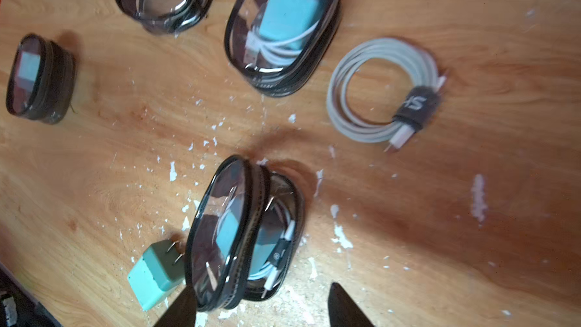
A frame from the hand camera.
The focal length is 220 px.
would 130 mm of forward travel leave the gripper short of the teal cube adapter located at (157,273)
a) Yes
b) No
b
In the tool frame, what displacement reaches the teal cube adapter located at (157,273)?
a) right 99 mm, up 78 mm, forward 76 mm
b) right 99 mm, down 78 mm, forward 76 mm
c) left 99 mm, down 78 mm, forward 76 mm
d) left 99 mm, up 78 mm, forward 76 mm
c
